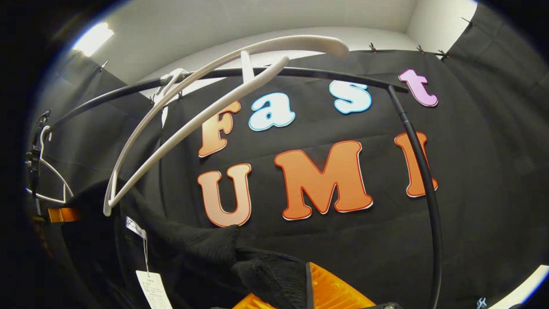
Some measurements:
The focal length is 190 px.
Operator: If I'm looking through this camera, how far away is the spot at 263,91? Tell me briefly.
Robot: I'd say 105.4 cm.
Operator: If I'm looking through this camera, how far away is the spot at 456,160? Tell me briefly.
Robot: I'd say 55.2 cm.
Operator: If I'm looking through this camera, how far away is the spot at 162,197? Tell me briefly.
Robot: I'd say 92.5 cm.
